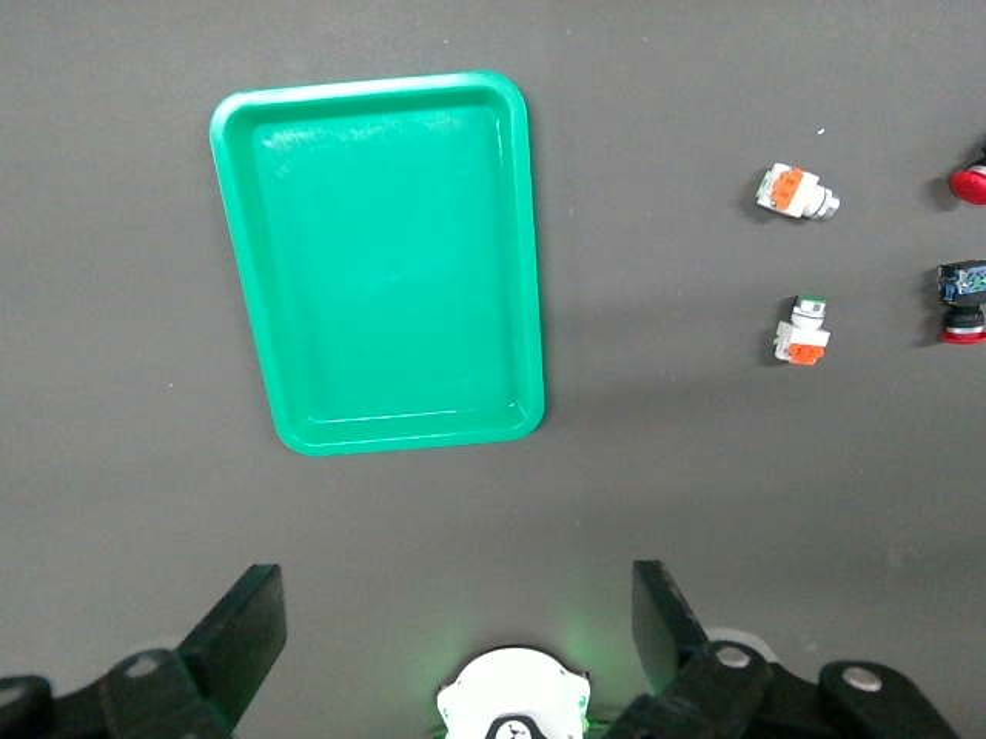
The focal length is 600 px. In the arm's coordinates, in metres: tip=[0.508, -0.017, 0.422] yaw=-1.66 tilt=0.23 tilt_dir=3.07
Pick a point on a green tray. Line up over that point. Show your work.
Green tray: pixel (385, 262)
Where the gripper would land: (484, 303)
Offset right in the image ~ -0.090 m
Offset up in the image ~ 0.041 m
Image right, in the arm's axes = (cos(yaw), sin(yaw)) = (cos(-1.66), sin(-1.66)) = (-0.089, -0.996)
Image up, in the arm's axes = (-sin(yaw), cos(yaw)) = (0.996, -0.089)
Move = offset right * image right + offset up * image up = -0.090 * (-0.089, -0.996) + 0.041 * (0.996, -0.089) = (0.049, 0.086) m
Target = tip + move = (0.508, -0.017) + (0.049, 0.086) = (0.557, 0.069) m
Length of the move = sqrt(0.049**2 + 0.086**2) = 0.099 m
Lined up to begin with (within 0.02 m)? 0.099 >= 0.02, so no
